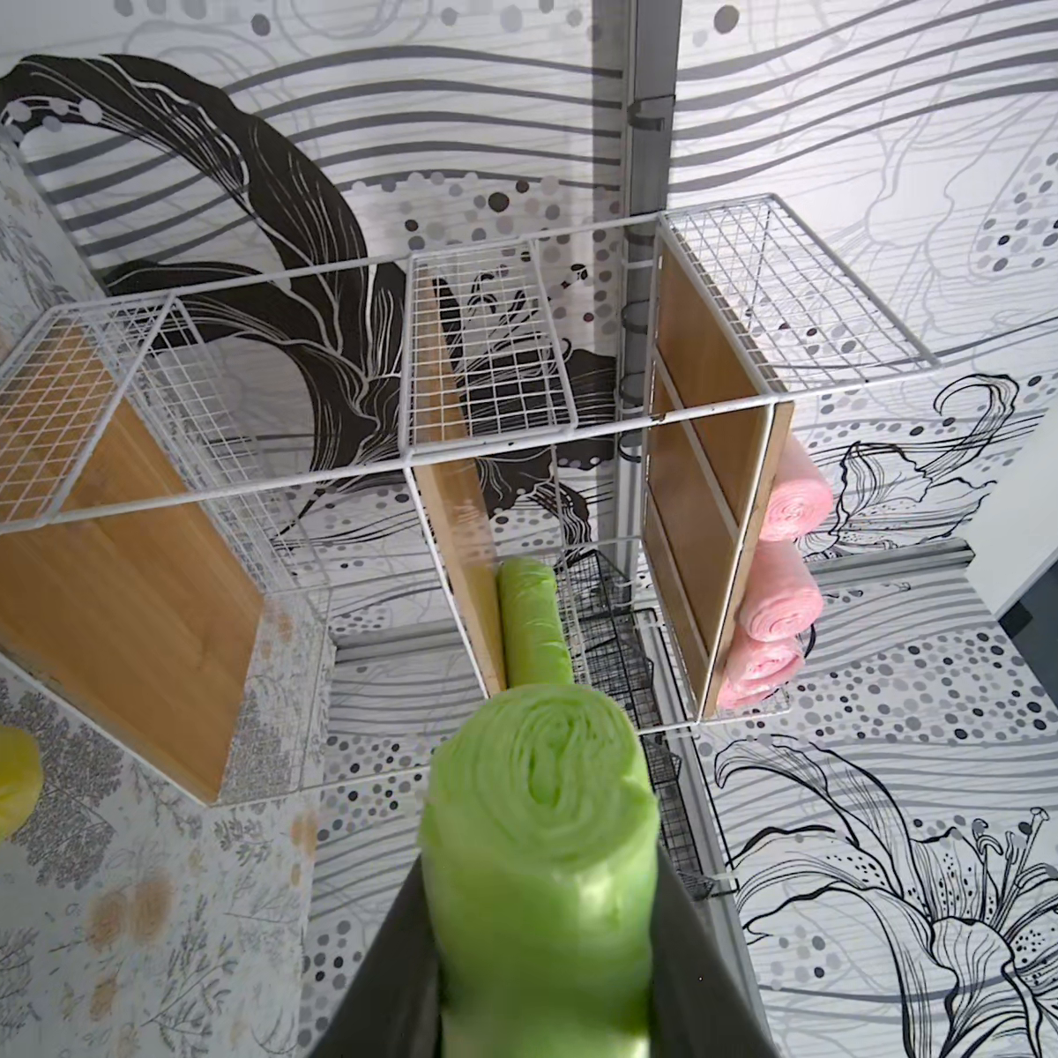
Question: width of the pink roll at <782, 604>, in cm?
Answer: ~4.7 centimetres

